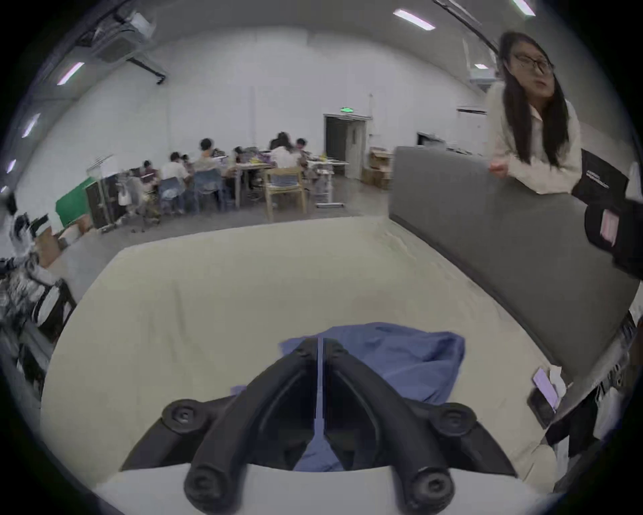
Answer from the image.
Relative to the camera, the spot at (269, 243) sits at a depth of 96.3 cm.
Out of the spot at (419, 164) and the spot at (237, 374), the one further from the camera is the spot at (419, 164).
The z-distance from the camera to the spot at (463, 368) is 35.5 cm.
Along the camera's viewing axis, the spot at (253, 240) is 99.8 cm out.
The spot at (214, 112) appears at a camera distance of 356.3 cm.
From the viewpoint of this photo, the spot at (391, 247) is 92.6 cm away.
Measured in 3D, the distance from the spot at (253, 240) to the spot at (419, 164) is 95.7 cm.
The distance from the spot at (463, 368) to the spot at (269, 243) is 96.2 cm.
